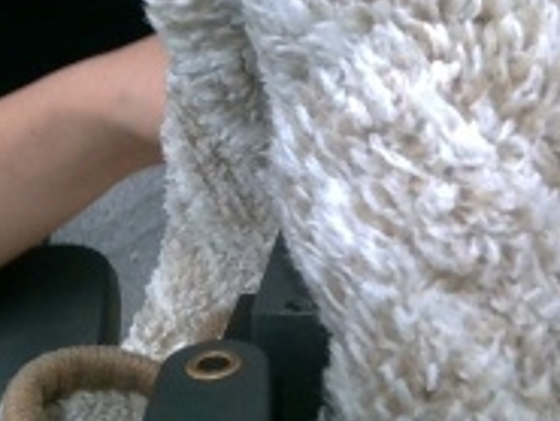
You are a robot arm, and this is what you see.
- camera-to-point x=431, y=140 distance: 69 mm
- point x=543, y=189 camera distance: 68 mm
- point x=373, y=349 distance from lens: 71 mm
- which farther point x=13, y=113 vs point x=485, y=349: point x=13, y=113
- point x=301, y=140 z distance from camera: 77 mm
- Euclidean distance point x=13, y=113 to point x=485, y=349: 266 mm
